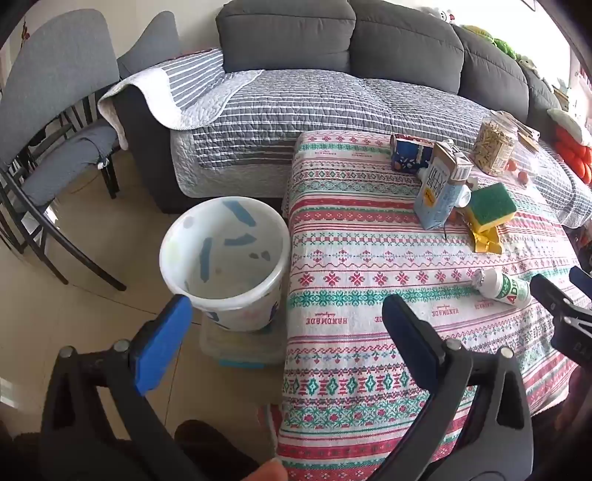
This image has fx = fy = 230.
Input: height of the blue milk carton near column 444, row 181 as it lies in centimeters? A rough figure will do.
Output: 12 cm
